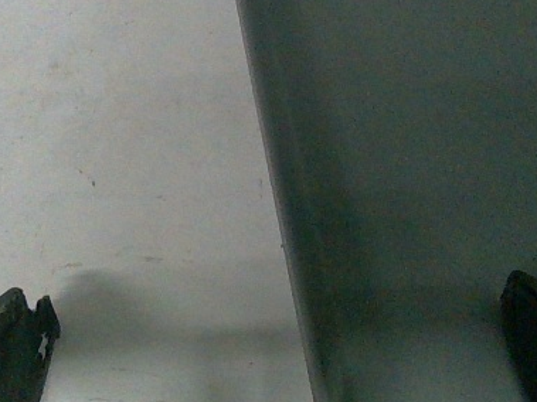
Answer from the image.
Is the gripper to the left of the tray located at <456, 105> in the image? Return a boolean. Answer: true
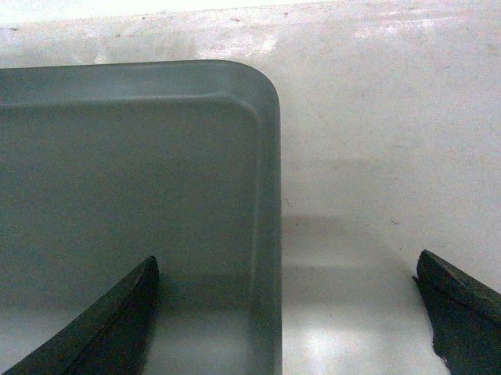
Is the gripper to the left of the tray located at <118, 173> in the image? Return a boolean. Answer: false
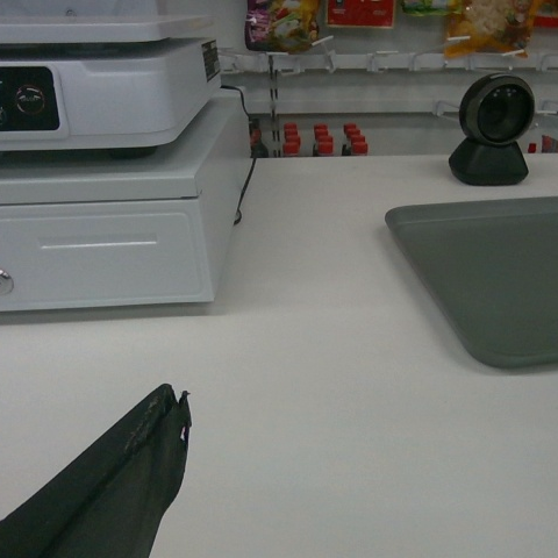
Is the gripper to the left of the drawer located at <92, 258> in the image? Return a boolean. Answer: false
